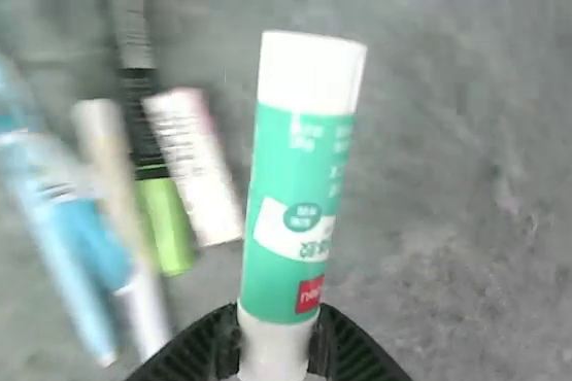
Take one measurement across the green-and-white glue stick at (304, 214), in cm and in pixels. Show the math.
True size ≈ 2.1 cm
Opposite edges: (247, 208), (335, 218)
Size in the image = √((335 − 247)² + (218 − 208)²) = 89 px
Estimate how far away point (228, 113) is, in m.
0.18
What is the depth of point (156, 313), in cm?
20.5
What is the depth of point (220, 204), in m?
0.18
